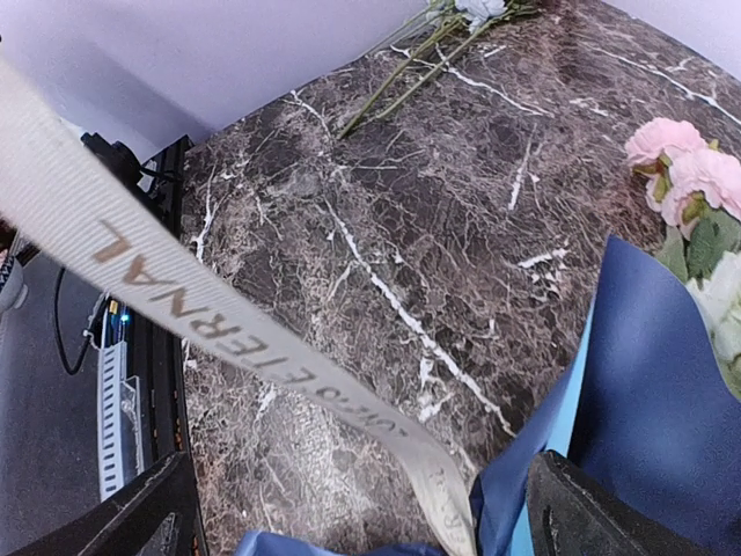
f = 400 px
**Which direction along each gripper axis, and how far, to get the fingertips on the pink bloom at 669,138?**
Right by 22.8 cm, then up by 8.7 cm, then forward by 18.1 cm

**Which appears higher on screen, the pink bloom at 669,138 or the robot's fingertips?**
The pink bloom at 669,138

